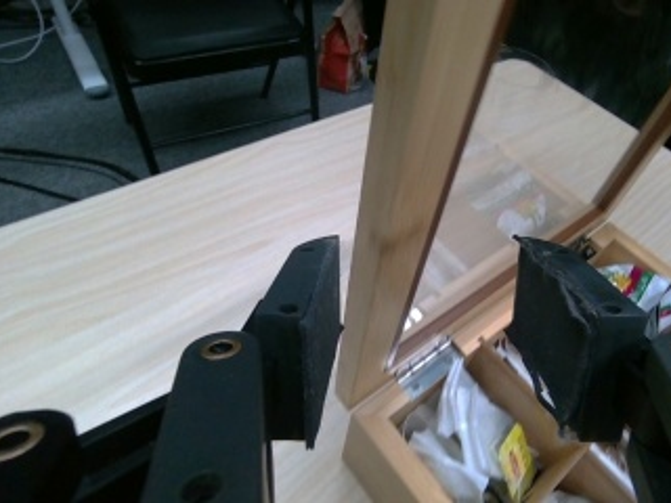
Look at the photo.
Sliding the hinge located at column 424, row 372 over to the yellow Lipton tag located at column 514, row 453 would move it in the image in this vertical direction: down.
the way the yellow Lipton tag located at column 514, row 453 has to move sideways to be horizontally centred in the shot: left.
